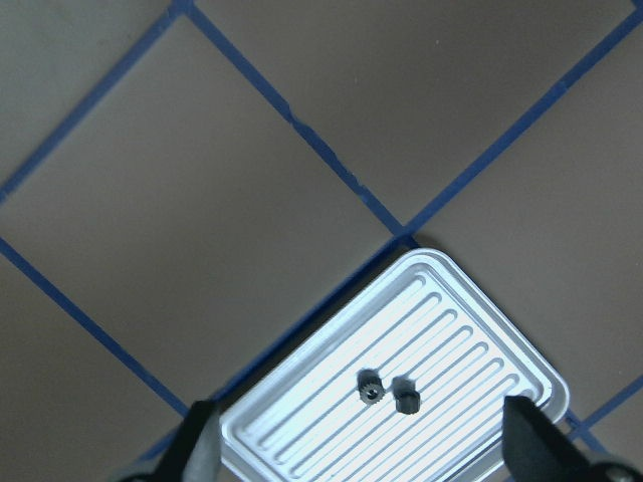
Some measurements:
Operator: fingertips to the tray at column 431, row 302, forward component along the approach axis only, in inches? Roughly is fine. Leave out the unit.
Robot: 9
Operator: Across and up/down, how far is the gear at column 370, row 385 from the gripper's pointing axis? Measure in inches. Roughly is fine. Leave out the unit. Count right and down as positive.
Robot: 1, 3
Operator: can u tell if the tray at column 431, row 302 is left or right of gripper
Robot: right
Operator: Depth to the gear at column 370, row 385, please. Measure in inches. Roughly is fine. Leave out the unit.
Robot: 15
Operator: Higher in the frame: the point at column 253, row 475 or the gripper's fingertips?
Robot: the gripper's fingertips
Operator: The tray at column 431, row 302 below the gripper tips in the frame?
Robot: no
